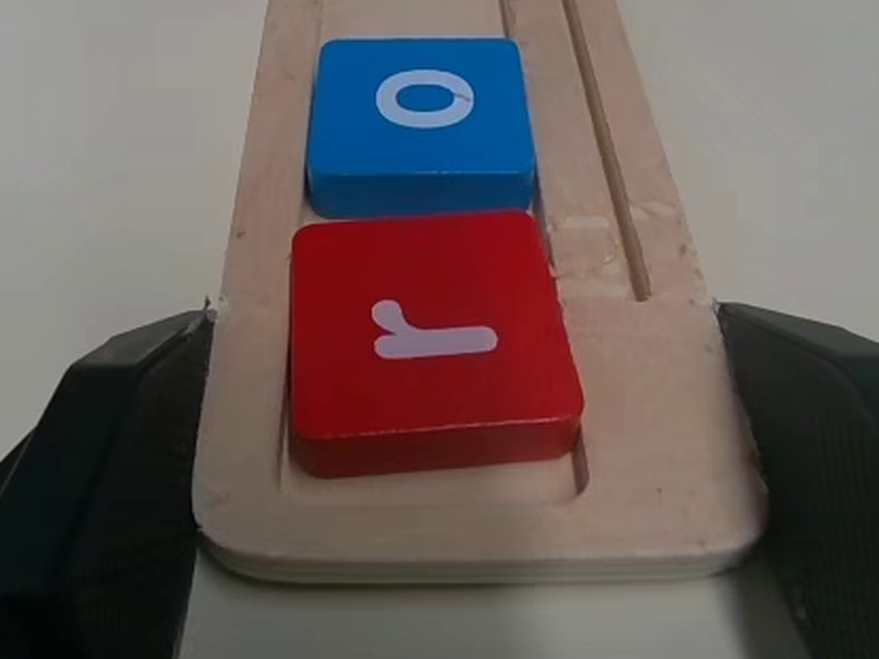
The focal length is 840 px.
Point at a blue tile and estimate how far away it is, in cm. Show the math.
Pixel: (421, 125)
Edge pixels: (310, 129), (528, 125)
Apparent size = sqrt((528 - 310)**2 + (129 - 125)**2) = 218 px
Actual size ~ 3.0 cm
Distance from the camera = focal length * actual size / apparent size = 840 * 3.0 / 218 = 11.6 cm
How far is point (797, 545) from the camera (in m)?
0.082
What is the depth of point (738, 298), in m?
0.107
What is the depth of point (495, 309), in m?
0.094
